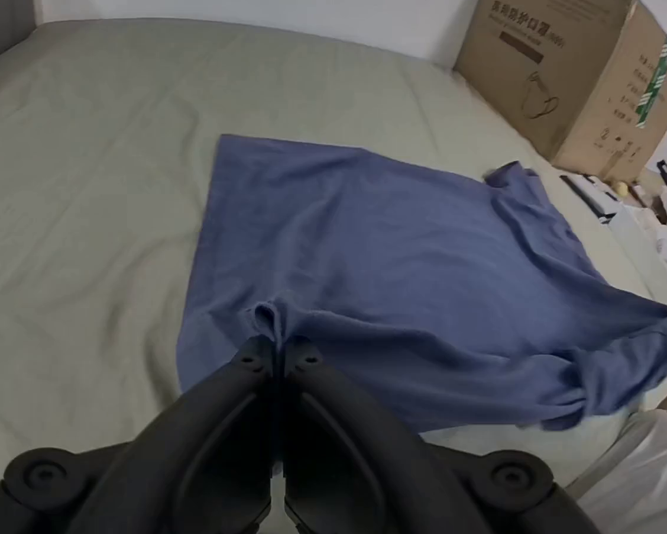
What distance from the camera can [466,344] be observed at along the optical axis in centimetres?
31.2

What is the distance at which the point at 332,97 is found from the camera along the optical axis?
59.8 cm

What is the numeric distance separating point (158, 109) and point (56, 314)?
0.36 m

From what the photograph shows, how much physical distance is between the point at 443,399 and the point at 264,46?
842 millimetres

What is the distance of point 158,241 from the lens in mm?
304

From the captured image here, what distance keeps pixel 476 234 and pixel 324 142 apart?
0.26 meters

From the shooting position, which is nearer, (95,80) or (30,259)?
(30,259)

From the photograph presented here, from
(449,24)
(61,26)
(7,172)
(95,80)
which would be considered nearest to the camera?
(7,172)

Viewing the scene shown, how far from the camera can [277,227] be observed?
354 mm

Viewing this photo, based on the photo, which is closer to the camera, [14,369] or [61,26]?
[14,369]

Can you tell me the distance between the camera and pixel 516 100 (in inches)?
32.23

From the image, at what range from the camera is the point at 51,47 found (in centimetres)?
49.0

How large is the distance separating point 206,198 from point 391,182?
0.24 m

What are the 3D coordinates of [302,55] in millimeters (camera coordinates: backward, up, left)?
(-719, 523, 65)

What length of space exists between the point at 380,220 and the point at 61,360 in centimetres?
35.8

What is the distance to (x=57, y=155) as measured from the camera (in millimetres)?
319

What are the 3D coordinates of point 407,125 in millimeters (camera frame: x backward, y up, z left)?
(-604, 267, -150)

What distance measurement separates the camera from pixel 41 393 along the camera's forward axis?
187 millimetres

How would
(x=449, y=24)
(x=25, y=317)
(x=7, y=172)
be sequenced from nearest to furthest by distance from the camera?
(x=25, y=317), (x=7, y=172), (x=449, y=24)

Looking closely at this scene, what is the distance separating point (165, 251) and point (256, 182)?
144 mm

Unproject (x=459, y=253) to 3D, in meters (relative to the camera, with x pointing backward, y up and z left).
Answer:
(-0.390, 0.012, -0.151)

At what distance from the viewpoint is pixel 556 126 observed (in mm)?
703

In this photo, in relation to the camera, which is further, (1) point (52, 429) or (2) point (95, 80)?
(2) point (95, 80)
